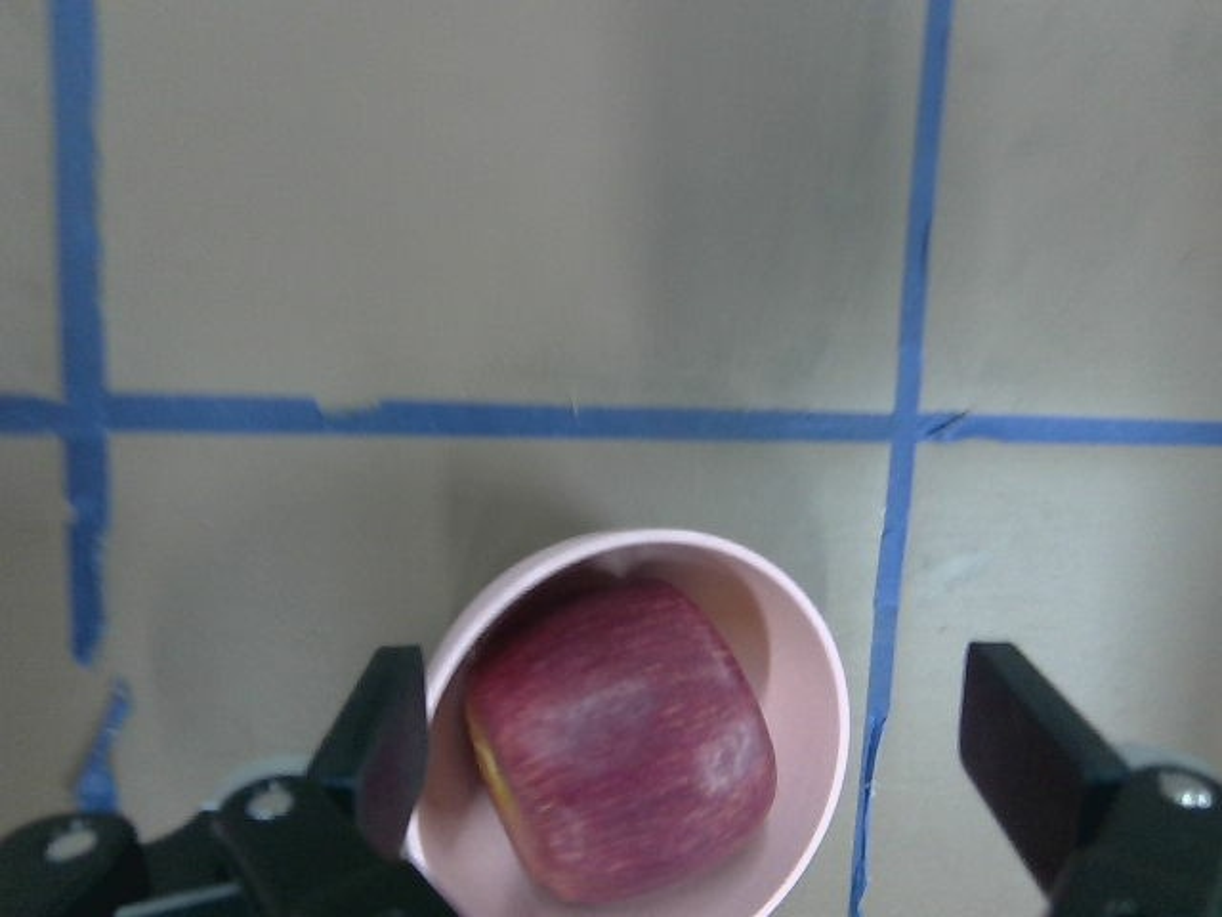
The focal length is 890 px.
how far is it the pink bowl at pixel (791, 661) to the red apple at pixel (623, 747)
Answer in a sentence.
In the real scene, the pink bowl at pixel (791, 661) and the red apple at pixel (623, 747) are separated by 6.1 centimeters, point to point.
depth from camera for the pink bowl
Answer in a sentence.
The camera depth at the pink bowl is 25.7 centimeters.
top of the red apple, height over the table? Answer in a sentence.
Measured up from the table, the highest point of the red apple is at 5.5 centimeters.
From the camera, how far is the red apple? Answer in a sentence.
The red apple sits 22.3 centimeters from the camera.
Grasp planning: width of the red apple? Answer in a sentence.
The width across the red apple works out to 7.1 centimeters.
